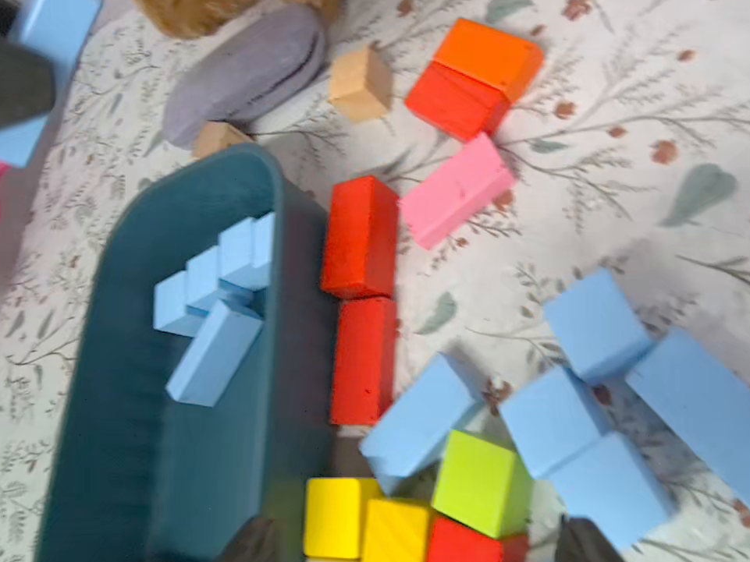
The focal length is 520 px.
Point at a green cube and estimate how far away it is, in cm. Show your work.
Location: (484, 487)
Opposite edges: (439, 472), (529, 502)
Size in the image = sqrt((529 - 439)^2 + (502 - 472)^2) = 95 px
True size: about 3.8 cm
Depth = focal length * true size / size in the image = 520 * 3.8 / 95 = 20.8 cm
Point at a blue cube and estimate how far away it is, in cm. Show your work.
Location: (552, 412)
Opposite edges: (515, 445), (591, 393)
Size in the image = sqrt((591 - 515)^2 + (445 - 393)^2) = 92 px
True size: about 3.5 cm
Depth = focal length * true size / size in the image = 520 * 3.5 / 92 = 19.8 cm
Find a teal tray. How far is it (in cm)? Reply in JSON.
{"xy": [167, 471], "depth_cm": 33.6}
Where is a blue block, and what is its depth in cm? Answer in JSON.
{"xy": [749, 445], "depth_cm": 17.8}
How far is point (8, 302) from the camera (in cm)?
55.3
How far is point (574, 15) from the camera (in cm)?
28.9
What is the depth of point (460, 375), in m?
0.245
